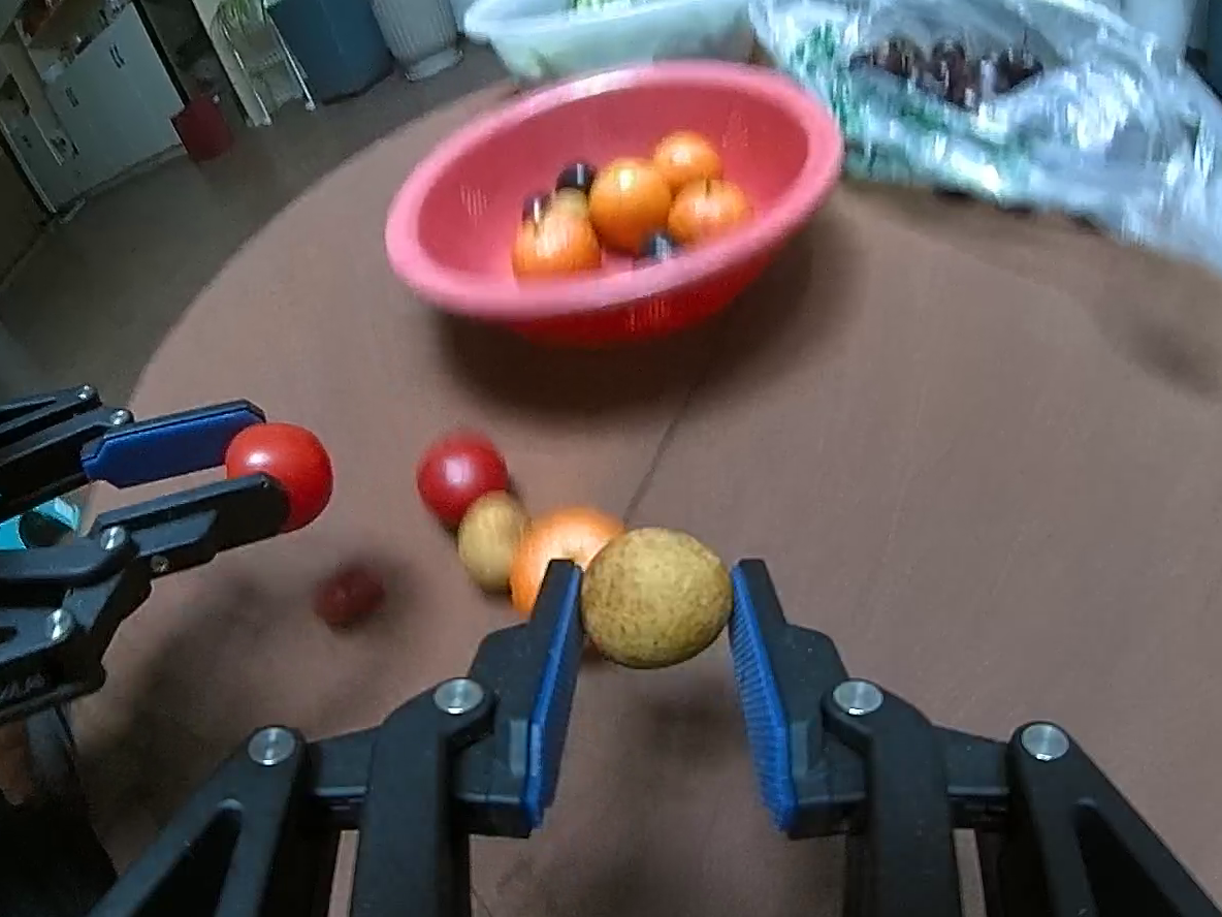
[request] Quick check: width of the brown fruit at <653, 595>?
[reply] 2.7 cm
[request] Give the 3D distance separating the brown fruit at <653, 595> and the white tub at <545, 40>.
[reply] 35.9 cm
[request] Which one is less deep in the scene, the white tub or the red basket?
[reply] The red basket
